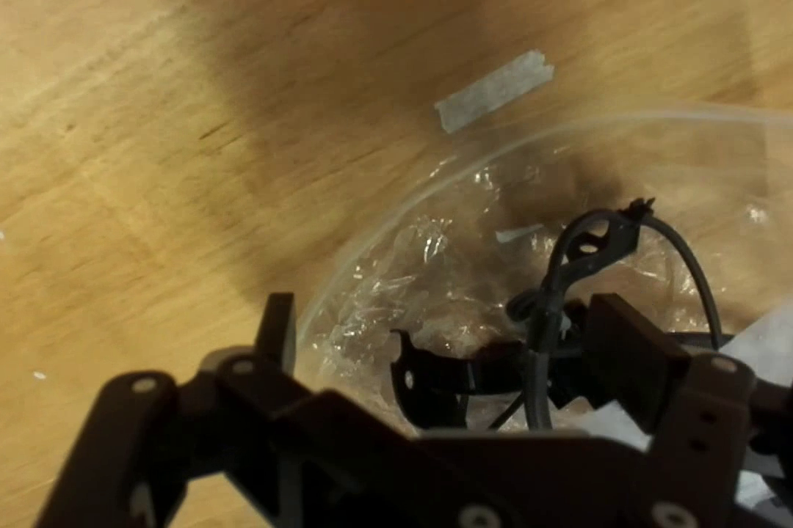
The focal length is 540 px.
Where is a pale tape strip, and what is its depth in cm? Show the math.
Position in the image: (493, 90)
Endpoints: (440, 119), (545, 62)
Apparent size = sqrt((545 - 440)^2 + (119 - 62)^2) = 119 px
Actual size ≈ 4.1 cm
Depth = focal length * actual size / apparent size = 540 * 4.1 / 119 = 18.6 cm
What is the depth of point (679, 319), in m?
0.237
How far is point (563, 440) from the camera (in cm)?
9.5
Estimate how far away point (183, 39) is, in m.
0.180
